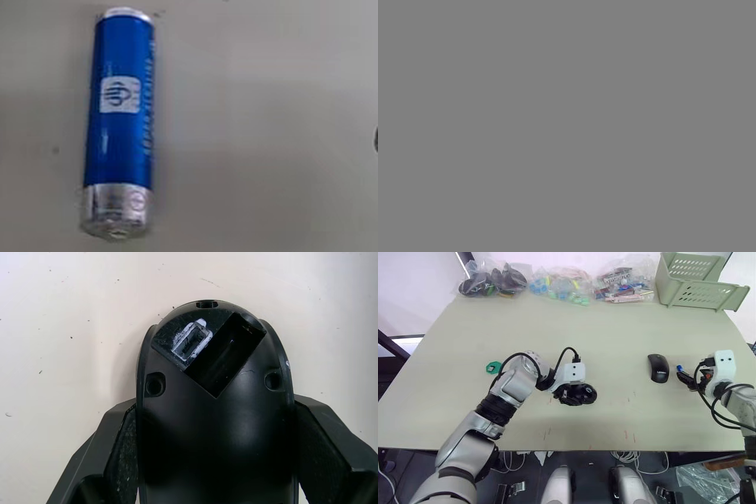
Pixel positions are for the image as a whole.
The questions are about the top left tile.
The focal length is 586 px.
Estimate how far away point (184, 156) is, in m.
0.121
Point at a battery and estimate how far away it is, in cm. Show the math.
Pixel: (122, 122)
Edge pixels: (88, 122), (153, 126)
Apparent size = sqrt((153 - 88)^2 + (126 - 122)^2) = 65 px
Real size: about 1.4 cm
Depth = focal length * real size / apparent size = 586 * 1.4 / 65 = 12.6 cm
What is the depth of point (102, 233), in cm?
11.3
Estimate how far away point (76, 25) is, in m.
0.137
